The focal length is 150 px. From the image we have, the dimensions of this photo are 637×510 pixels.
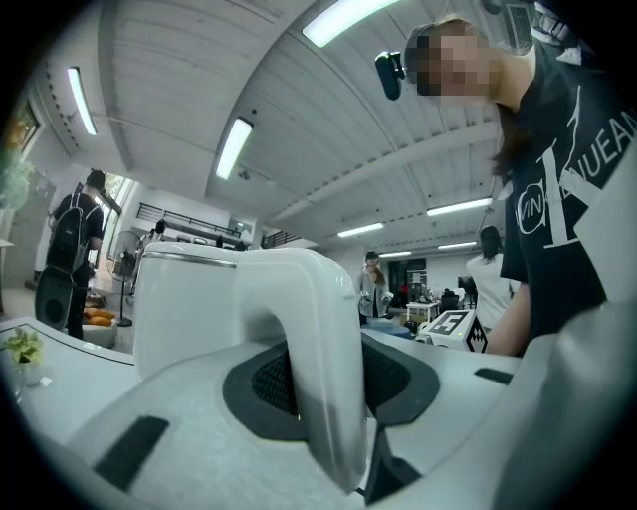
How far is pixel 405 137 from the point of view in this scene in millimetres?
1496

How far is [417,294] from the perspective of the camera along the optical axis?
14.129 ft

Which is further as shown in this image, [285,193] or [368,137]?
[285,193]

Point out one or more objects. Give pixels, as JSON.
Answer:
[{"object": "handle", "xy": [319, 379]}]

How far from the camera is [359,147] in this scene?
1791mm

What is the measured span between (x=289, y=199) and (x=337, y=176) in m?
1.23

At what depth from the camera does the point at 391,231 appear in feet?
14.06

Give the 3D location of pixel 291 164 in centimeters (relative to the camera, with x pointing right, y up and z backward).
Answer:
(-51.0, 146.1, -220.1)

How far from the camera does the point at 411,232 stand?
4.17 metres

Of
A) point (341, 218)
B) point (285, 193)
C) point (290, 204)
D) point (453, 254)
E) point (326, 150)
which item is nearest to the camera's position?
point (326, 150)

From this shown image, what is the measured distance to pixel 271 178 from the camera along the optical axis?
8.330 feet

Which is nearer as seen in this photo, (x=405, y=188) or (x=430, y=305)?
(x=405, y=188)

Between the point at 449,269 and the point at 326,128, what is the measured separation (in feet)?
19.57

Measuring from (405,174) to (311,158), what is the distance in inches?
60.86

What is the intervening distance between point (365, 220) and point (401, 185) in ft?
4.91

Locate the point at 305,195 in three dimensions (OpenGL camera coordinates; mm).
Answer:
(-369, 1247, -3035)

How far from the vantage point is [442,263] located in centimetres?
479.3

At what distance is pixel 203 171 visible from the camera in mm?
2033
